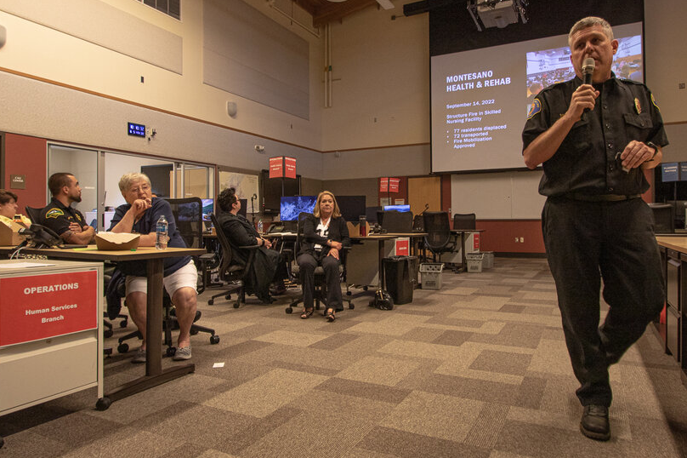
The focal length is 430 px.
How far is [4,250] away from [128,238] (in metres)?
1.02

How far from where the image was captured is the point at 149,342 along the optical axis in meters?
2.21

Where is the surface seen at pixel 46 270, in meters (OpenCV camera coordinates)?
(-1.18, 0.16, 1.72)

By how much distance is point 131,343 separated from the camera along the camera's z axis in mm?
3092

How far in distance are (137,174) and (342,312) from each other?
220 cm

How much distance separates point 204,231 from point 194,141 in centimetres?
271

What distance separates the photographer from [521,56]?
352 inches

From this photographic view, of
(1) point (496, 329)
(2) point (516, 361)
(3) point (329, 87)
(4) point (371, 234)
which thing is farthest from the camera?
(3) point (329, 87)

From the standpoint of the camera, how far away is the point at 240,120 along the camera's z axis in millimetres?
8874

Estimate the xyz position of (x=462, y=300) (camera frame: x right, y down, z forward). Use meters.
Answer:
(1.28, 0.77, 4.55)

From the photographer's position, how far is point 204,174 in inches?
322

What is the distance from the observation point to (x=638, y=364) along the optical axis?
8.02 feet

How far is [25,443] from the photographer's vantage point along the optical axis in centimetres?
164

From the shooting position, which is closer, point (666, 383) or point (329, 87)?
point (666, 383)

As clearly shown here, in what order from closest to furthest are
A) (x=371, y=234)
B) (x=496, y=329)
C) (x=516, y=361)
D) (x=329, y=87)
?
(x=516, y=361)
(x=496, y=329)
(x=371, y=234)
(x=329, y=87)

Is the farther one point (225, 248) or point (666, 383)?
point (225, 248)

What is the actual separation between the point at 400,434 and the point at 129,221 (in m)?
1.88

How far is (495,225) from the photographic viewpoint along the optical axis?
9.73 m

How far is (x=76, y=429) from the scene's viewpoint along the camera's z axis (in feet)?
5.73

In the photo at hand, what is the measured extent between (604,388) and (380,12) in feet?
36.6

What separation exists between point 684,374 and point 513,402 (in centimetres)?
92

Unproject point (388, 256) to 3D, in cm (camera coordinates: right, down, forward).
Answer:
(50, 31, 481)

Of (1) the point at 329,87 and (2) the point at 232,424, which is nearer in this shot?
(2) the point at 232,424
